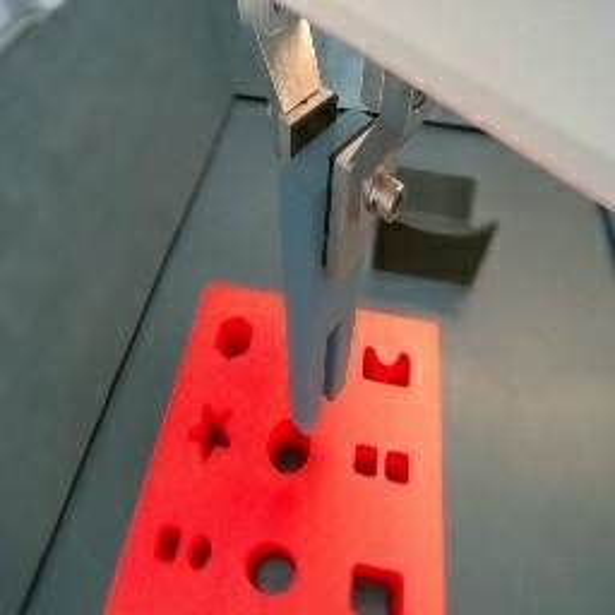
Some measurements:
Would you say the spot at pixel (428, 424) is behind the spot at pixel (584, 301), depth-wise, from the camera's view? No.
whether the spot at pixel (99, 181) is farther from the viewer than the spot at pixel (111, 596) Yes.
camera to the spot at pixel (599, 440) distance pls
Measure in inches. 13.9 inches.
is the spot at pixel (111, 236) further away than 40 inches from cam No.
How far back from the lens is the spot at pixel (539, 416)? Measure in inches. 14.4 inches.
